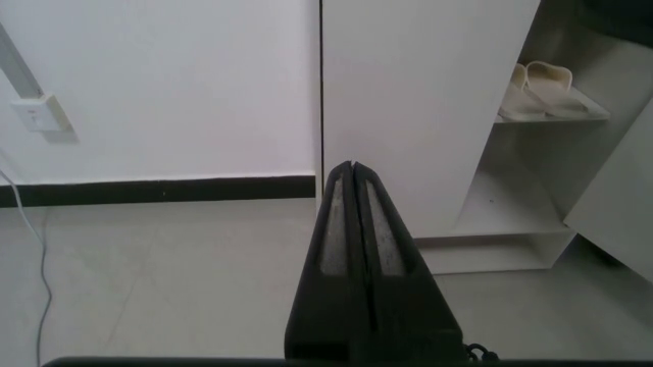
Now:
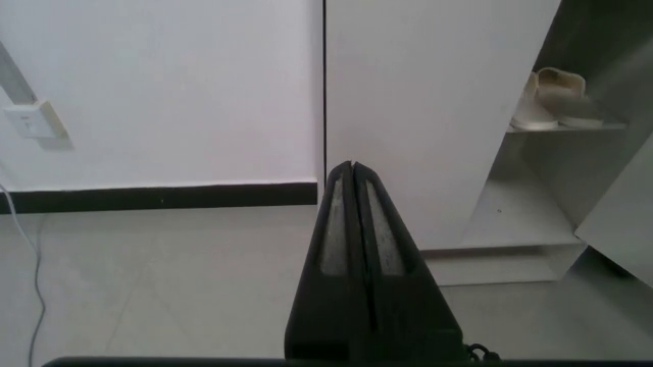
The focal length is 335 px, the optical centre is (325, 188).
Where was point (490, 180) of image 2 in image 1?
[481, 172]
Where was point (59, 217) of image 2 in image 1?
[63, 210]
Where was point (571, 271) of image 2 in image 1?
[562, 259]
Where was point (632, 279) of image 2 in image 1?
[622, 268]
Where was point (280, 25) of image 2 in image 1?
[278, 21]
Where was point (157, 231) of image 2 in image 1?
[159, 223]
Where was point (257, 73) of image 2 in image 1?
[256, 68]
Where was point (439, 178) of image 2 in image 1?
[431, 167]
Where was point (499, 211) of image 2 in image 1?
[491, 201]
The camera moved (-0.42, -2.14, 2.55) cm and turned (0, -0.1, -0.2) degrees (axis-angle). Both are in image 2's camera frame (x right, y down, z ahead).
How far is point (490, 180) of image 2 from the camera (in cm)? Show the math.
Same point in image 1: (481, 172)
Lens distortion: small
Corrected for the turn = (481, 172) rotated by (0, 0.1, 0.2) degrees = (482, 173)
Disparity in x = 482 - 490 = -8 px, too small to triangulate
Depth ≈ 85.7 cm
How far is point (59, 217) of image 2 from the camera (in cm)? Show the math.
Same point in image 1: (63, 210)
Lens distortion: small
Corrected for the turn = (63, 210) rotated by (0, 0.1, 0.2) degrees = (64, 209)
Disparity in y = 209 - 217 = -8 px, too small to triangulate
Depth ≈ 98.6 cm
